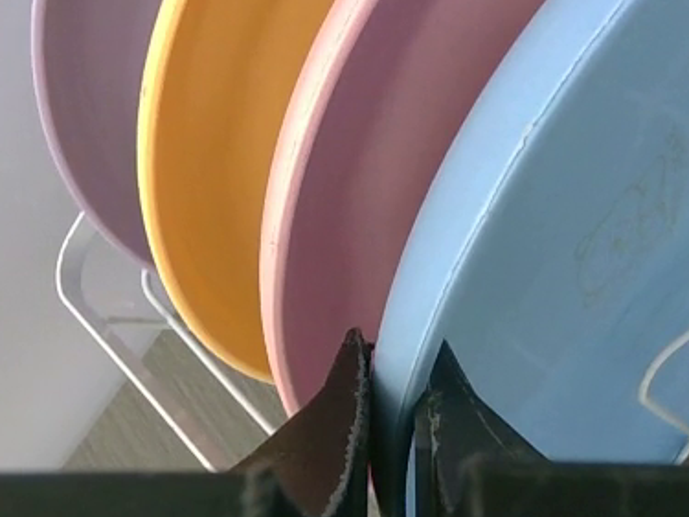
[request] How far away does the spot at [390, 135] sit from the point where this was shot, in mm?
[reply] The spot at [390, 135] sits about 144 mm away.
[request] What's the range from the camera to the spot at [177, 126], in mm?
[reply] Its depth is about 174 mm.
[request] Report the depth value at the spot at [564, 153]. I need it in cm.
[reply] Its depth is about 14.6 cm.
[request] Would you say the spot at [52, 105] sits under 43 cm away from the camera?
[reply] yes
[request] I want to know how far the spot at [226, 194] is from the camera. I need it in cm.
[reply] Maybe 19.2 cm.
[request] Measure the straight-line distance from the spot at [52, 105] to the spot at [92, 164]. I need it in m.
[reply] I'd say 0.022 m.
